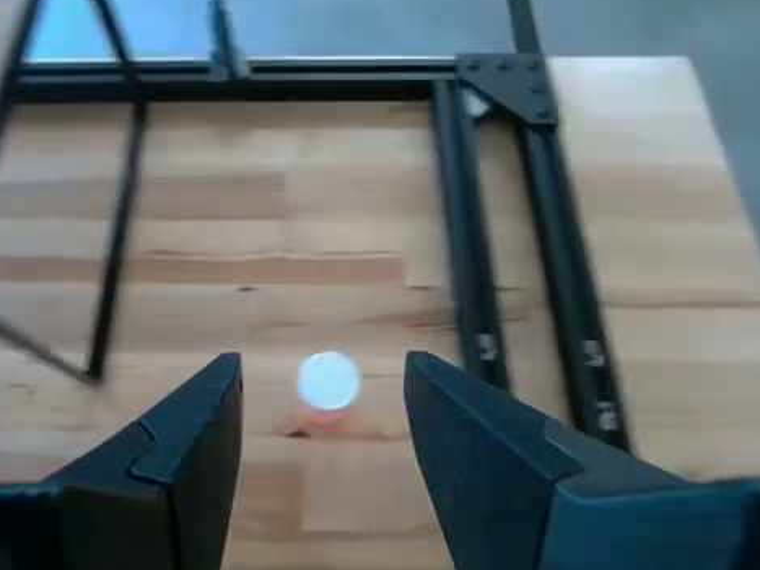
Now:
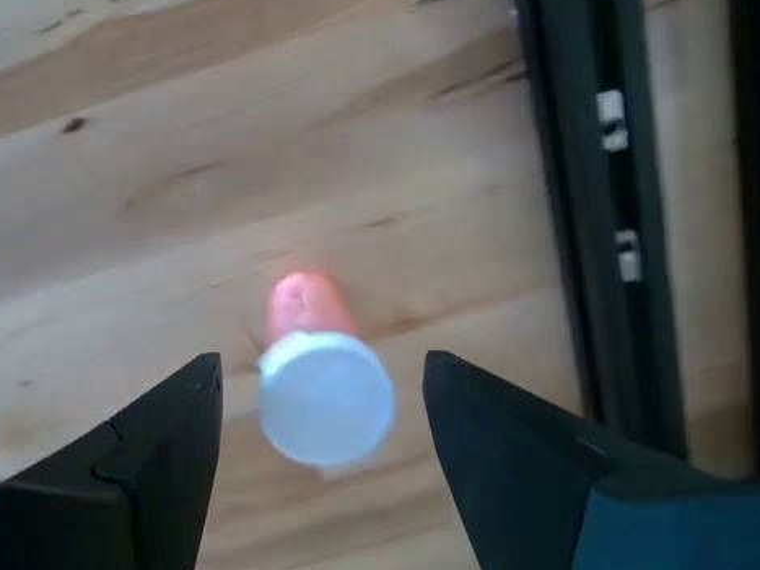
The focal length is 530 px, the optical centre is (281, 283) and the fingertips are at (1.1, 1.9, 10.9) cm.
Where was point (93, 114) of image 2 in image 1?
[256, 288]
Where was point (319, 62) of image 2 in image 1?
[361, 298]
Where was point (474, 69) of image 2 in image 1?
[431, 320]
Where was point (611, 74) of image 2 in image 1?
[486, 327]
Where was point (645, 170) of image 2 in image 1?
[501, 372]
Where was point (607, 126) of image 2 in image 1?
[483, 349]
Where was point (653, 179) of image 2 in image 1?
[505, 378]
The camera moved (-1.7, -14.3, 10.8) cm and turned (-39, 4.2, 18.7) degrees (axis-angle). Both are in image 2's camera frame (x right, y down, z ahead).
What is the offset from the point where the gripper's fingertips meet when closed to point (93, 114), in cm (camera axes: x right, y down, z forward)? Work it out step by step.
In image 1: (256, 288)
Lens distortion: small
Corrected for the turn = (256, 288) rotated by (39, -4.2, -18.7) degrees = (136, -112)
Shift in y = -112 − 114 = -226 px
Pixels from centre = -112 − 283 = -395 px
Depth = (focal length × move down − pixels from centre × move ahead) / shift = (530 × (-14.3) − (-395) × 10.8) / (-226) = (-7579 − (-4266)) / (-226) = -3313 / (-226) = 14.7 cm
Right of the camera = (x − centre x) × depth / focal length = (93 − 281) × 14.7 / 530 = -5.2 cm
Down from the camera = (y − centre y) × depth / focal length = (114 − 283) × 14.7 / 530 = -4.7 cm
From the fingertips = (right, down, depth) − fingertips = (-5.2, -4.7, 14.7) − (1.1, 1.9, 10.9) = (-6.3, -6.6, 3.8) cm
If I closed now, would that point be between the fingertips? no
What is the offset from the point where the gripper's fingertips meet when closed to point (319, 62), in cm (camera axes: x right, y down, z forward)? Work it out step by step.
In image 1: (361, 298)
Lens distortion: small
Corrected for the turn = (361, 298) rotated by (39, -4.2, -18.7) degrees = (266, -143)
Shift in y = -143 − 62 = -205 px
Pixels from centre = -143 − 283 = -426 px
Depth = (focal length × move down − pixels from centre × move ahead) / shift = (530 × (-14.3) − (-426) × 10.8) / (-205) = (-7579 − (-4600.8)) / (-205) = -2978.2 / (-205) = 14.5 cm
Right of the camera = (x − centre x) × depth / focal length = (319 − 281) × 14.5 / 530 = 1.0 cm
Down from the camera = (y − centre y) × depth / focal length = (62 − 283) × 14.5 / 530 = -6.0 cm
From the fingertips = (right, down, depth) − fingertips = (1.0, -6.0, 14.5) − (1.1, 1.9, 10.9) = (-0.1, -7.9, 3.6) cm
If I closed now, would that point be between the fingertips? no
